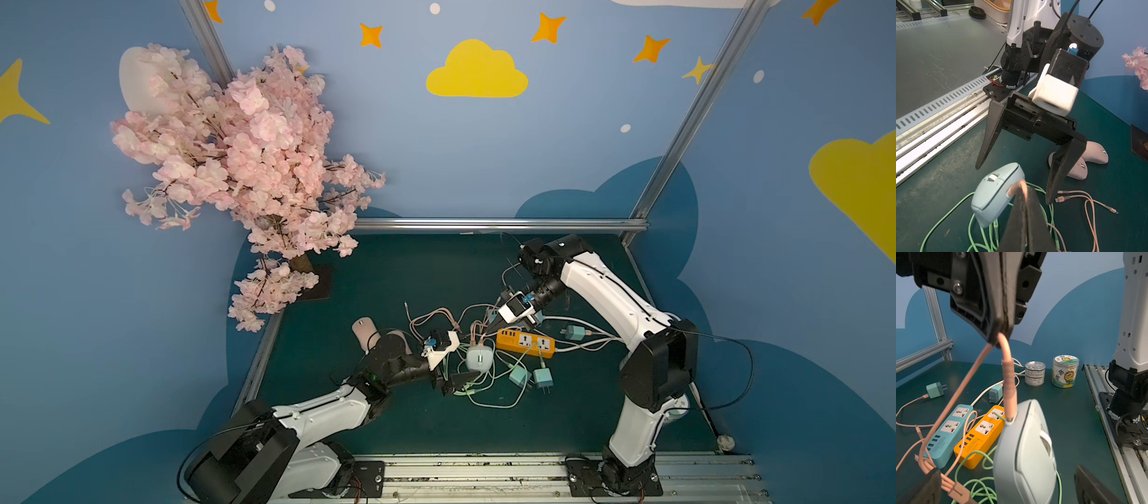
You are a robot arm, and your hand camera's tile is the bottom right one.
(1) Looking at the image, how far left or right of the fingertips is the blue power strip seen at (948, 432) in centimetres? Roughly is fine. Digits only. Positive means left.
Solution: 13
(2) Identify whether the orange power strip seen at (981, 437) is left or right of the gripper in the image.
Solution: left
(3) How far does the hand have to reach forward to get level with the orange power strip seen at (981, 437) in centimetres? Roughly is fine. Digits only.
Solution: 16
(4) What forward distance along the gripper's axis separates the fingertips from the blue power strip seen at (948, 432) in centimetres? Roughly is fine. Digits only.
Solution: 17
